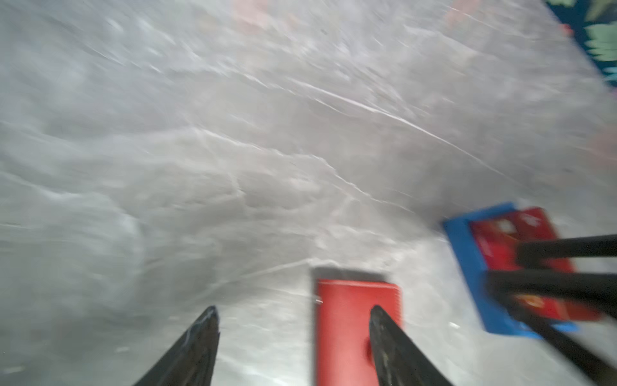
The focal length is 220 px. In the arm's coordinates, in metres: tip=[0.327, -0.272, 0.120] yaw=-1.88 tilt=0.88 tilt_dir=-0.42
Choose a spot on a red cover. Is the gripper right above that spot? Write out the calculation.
Red cover: pixel (345, 366)
Where the gripper would land: (285, 303)
Offset right in the image ≈ 0.052 m
Offset up in the image ≈ -0.044 m
Image right, in the arm's axes = (cos(yaw), sin(yaw)) = (cos(-1.88), sin(-1.88)) = (-0.304, -0.953)
Image up, in the arm's axes = (-sin(yaw), cos(yaw)) = (0.953, -0.304)
Move = offset right * image right + offset up * image up = 0.052 * (-0.304, -0.953) + (-0.044) * (0.953, -0.304) = (-0.058, -0.036) m
Goal = tip + move = (0.327, -0.272) + (-0.058, -0.036) = (0.269, -0.308) m
Distance to move = sqrt((-0.058)^2 + (-0.036)^2) = 0.068 m
Lined up (within 0.02 m)? 0.068 >= 0.02, so no
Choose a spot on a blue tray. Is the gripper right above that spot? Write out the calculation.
Blue tray: pixel (498, 322)
Where the gripper would land: (285, 303)
Offset right in the image ≈ 0.196 m
Offset up in the image ≈ -0.016 m
Image right, in the arm's axes = (cos(yaw), sin(yaw)) = (cos(-1.88), sin(-1.88)) = (-0.304, -0.953)
Image up, in the arm's axes = (-sin(yaw), cos(yaw)) = (0.953, -0.304)
Move = offset right * image right + offset up * image up = 0.196 * (-0.304, -0.953) + (-0.016) * (0.953, -0.304) = (-0.075, -0.182) m
Goal = tip + move = (0.327, -0.272) + (-0.075, -0.182) = (0.252, -0.454) m
Distance to move = sqrt((-0.075)^2 + (-0.182)^2) = 0.197 m
Lined up (within 0.02 m)? 0.197 >= 0.02, so no
